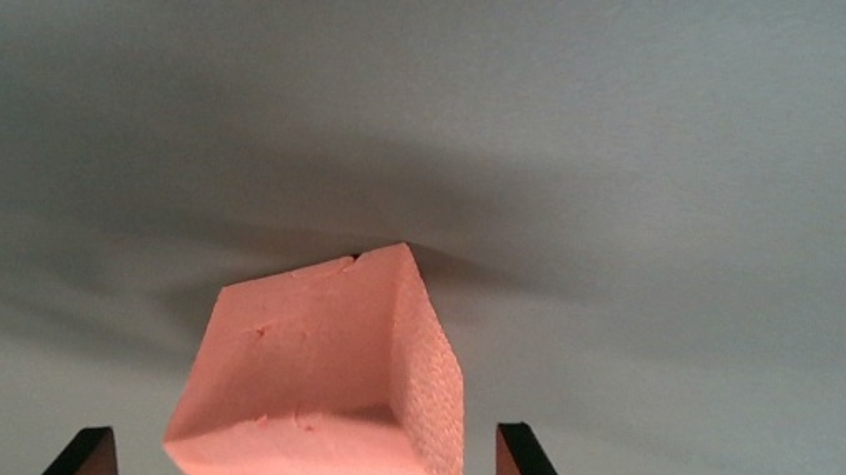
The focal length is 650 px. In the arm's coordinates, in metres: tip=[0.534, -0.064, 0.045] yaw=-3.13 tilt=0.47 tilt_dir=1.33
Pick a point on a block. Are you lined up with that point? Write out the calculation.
Block: at (322, 427)
Going straight down, the gripper lands at: (308, 437)
Offset right in the picture ≈ 0.005 m
Offset up in the picture ≈ 0.018 m
Picture right, in the arm's axes = (cos(yaw), sin(yaw)) = (cos(-3.13), sin(-3.13)) = (-1.000, -0.012)
Picture up, in the arm's axes = (-sin(yaw), cos(yaw)) = (0.012, -1.000)
Move = offset right * picture right + offset up * picture up = 0.005 * (-1.000, -0.012) + 0.018 * (0.012, -1.000) = (-0.005, -0.018) m
Target = tip + move = (0.534, -0.064) + (-0.005, -0.018) = (0.529, -0.082) m
Length of the move = sqrt((-0.005)^2 + (-0.018)^2) = 0.019 m
Lined up (within 0.02 m)? 0.019 < 0.02, so yes
